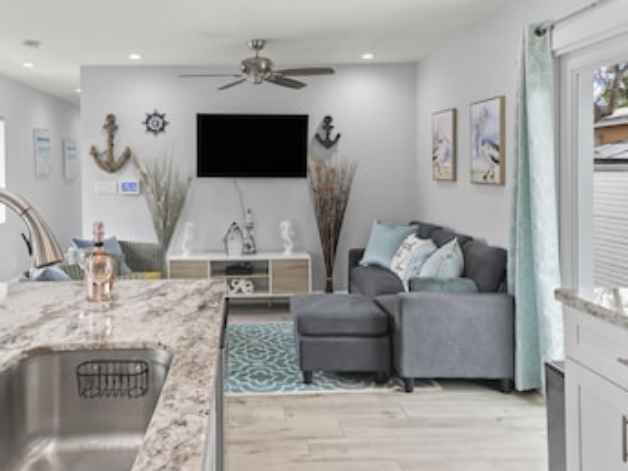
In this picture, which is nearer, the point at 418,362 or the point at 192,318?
the point at 192,318

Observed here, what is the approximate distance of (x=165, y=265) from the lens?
5855 mm

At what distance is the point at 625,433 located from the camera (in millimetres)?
1904

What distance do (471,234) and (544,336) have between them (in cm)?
139

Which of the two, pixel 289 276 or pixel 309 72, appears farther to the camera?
pixel 289 276

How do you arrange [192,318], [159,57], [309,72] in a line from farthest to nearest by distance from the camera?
1. [159,57]
2. [309,72]
3. [192,318]

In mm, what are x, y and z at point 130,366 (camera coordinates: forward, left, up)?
(1473, 463, -326)

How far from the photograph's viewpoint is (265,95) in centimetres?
600

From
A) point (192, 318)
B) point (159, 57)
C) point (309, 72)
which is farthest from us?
point (159, 57)

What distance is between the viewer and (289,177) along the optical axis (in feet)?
19.8

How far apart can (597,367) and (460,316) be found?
5.25ft

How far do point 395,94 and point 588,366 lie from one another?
175 inches

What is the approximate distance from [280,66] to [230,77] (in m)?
0.52

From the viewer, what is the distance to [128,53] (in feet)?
17.2

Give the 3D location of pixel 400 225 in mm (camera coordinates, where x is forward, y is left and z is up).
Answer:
(5751, -803, 107)

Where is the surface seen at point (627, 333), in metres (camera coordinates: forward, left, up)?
(1.88, -0.91, -0.28)

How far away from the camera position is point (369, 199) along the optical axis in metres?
6.19

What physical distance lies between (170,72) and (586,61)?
3.95m

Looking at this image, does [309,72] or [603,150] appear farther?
[309,72]

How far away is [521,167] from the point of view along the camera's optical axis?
3504 mm

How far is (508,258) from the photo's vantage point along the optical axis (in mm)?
3745

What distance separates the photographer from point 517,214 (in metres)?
3.54

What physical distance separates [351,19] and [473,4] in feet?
2.76
